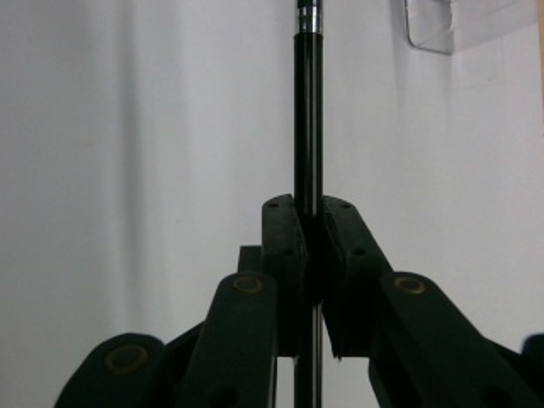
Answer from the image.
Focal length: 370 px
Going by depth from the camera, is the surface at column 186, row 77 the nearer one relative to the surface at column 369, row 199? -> Yes
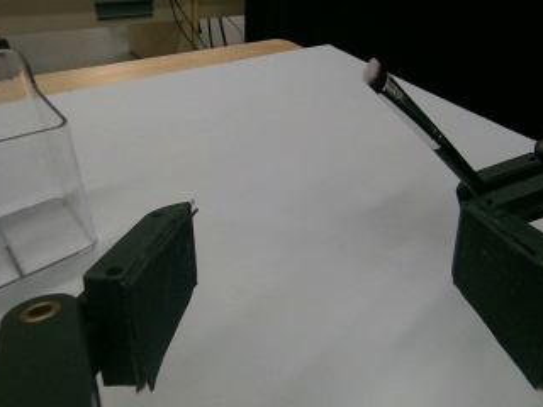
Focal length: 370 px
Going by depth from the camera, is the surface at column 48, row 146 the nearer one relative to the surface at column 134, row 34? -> Yes
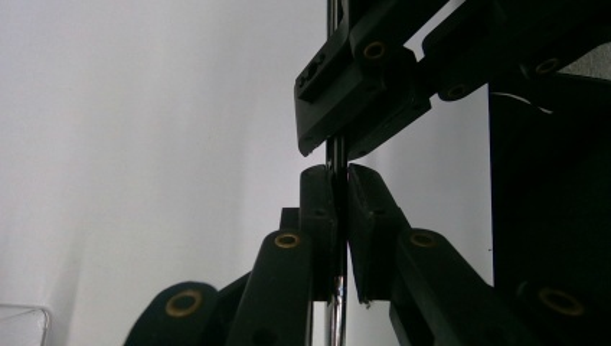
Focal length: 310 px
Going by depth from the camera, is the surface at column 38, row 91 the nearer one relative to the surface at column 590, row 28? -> No
